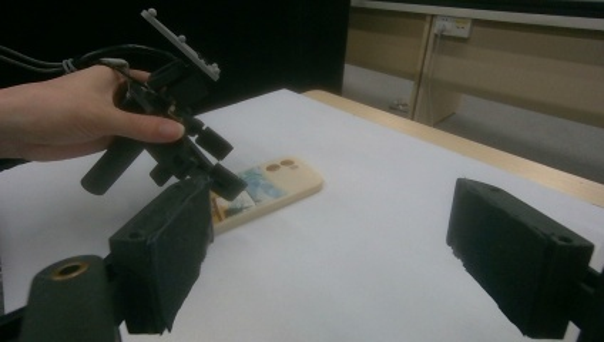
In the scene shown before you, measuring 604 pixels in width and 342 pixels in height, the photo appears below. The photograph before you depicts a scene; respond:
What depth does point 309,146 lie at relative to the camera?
1.512ft

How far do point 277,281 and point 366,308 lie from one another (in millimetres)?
76

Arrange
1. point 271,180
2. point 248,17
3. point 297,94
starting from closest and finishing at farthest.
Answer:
point 271,180, point 297,94, point 248,17

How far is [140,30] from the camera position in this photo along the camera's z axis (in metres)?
0.776

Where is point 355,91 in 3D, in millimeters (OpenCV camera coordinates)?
(442, -662, 2531)

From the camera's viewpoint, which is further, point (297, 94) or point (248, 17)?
point (248, 17)

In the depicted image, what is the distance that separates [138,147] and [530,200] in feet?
1.371

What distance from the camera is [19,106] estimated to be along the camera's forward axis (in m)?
0.216

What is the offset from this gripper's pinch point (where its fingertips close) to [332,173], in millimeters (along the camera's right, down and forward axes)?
(31, -8, 288)

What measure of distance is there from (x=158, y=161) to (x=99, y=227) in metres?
0.126

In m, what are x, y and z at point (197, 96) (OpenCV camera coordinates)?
(-0.092, -0.068, 0.274)

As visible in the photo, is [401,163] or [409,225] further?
[401,163]

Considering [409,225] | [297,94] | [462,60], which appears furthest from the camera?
[462,60]

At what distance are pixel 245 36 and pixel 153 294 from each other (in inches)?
48.20

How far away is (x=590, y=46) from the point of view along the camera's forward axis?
3.927 ft

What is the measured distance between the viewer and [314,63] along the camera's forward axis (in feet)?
5.086

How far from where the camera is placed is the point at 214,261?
282 millimetres

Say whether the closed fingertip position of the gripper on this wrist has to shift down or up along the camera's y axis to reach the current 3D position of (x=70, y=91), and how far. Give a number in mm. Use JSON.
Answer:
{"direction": "up", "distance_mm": 69}

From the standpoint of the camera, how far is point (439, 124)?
2.042 metres

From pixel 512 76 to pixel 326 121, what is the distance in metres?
1.338

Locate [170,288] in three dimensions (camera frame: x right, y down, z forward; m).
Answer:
(-0.030, 0.026, 0.070)

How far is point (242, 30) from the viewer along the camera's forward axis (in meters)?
1.129

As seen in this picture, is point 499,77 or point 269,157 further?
point 499,77

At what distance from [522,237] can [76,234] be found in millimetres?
371

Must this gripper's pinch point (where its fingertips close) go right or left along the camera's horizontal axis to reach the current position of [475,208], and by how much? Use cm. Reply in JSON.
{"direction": "right", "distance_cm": 4.1}

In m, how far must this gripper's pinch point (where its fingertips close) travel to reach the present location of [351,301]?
0.167

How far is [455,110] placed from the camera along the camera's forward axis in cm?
220.8
